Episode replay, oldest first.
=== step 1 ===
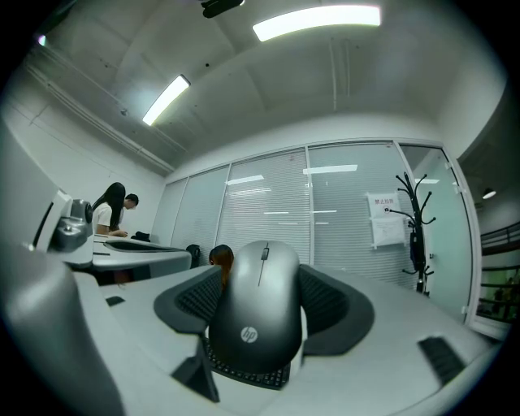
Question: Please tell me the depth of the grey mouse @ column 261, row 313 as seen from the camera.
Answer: About 0.06 meters

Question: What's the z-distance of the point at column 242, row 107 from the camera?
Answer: About 1.79 meters

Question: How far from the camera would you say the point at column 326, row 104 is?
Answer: About 1.28 meters

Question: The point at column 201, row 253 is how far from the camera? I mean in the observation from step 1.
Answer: About 1.40 meters

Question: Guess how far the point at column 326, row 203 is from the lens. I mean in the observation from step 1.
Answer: About 1.00 meters

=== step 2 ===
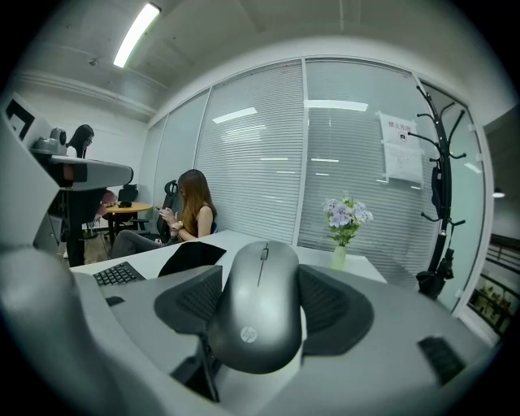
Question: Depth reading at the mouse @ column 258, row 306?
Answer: About 0.06 meters

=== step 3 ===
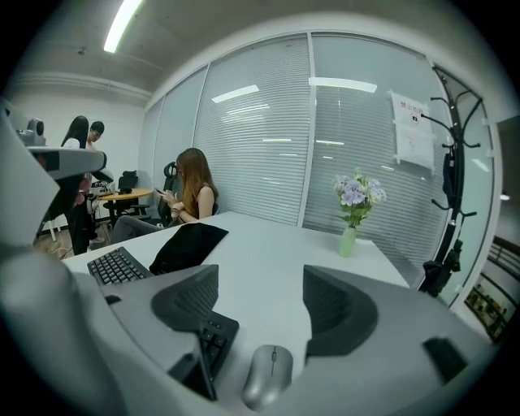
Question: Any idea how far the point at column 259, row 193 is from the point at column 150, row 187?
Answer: About 2.03 meters

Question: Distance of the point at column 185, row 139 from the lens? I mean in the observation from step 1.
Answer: About 2.45 meters

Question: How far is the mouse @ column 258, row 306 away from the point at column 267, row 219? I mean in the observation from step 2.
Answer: About 0.78 meters

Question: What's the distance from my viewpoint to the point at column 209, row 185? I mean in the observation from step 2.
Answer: About 1.05 meters

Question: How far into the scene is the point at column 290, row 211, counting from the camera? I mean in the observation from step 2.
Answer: About 0.77 meters

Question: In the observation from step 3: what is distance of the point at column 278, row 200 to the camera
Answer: About 0.78 meters

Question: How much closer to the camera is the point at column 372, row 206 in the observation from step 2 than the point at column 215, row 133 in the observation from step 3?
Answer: 0.33 meters

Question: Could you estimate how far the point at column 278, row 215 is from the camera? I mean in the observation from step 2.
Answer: About 0.80 meters

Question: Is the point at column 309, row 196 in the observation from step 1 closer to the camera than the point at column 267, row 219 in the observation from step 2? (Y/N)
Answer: N

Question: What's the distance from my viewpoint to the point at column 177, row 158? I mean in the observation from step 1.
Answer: About 2.61 meters

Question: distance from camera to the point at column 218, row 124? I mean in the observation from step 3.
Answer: About 0.87 meters

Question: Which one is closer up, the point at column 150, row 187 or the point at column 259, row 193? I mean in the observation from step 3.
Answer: The point at column 259, row 193

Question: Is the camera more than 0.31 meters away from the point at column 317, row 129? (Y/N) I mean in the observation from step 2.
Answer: Y

